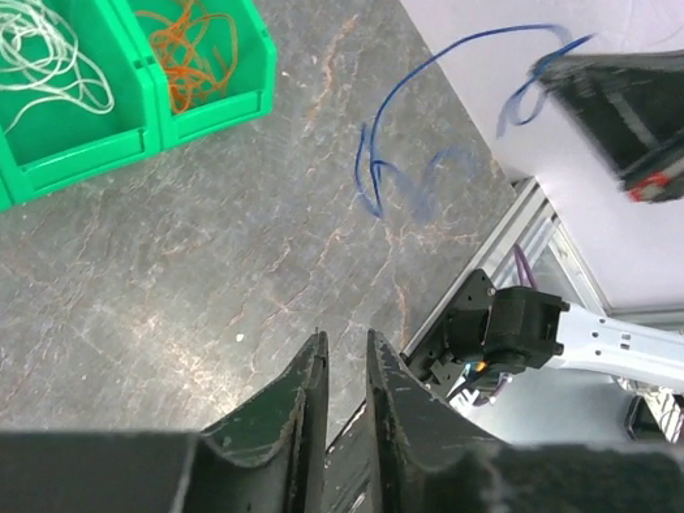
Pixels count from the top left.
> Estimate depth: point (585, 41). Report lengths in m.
Point (585, 41) sits about 0.625 m away.
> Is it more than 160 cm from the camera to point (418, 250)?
No.
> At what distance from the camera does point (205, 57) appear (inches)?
Somewhere near 19.5 in.
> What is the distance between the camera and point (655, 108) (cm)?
Roughly 26.5 cm.
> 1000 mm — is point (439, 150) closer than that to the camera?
Yes.
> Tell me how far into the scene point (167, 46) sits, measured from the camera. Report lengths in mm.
Looks like 470 mm.
